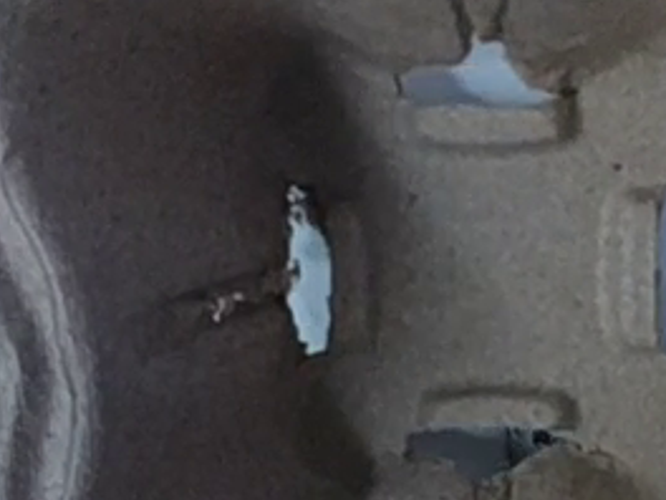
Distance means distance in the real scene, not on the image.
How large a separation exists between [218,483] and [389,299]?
0.109ft

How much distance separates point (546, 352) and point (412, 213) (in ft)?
0.081

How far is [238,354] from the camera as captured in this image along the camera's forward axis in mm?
101

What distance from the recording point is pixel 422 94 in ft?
0.347

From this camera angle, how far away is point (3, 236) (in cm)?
7.5

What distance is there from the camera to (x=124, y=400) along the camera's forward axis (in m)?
0.085

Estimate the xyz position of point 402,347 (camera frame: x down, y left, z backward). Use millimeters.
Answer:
(13, -9, -113)

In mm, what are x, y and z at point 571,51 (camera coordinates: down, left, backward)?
(-23, -26, -94)

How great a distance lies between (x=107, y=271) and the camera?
0.276 feet

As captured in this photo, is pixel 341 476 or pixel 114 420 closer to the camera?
pixel 114 420

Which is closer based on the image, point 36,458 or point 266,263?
point 36,458

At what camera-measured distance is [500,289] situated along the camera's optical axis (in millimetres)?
109

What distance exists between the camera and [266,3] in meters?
0.089

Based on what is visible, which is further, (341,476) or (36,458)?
(341,476)

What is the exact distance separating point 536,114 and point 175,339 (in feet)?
0.164

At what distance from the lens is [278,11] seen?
0.091 m

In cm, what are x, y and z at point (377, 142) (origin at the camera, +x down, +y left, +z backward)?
(-1.3, -0.5, -10.8)

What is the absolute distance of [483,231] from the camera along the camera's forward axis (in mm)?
109

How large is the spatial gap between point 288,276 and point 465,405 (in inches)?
1.12
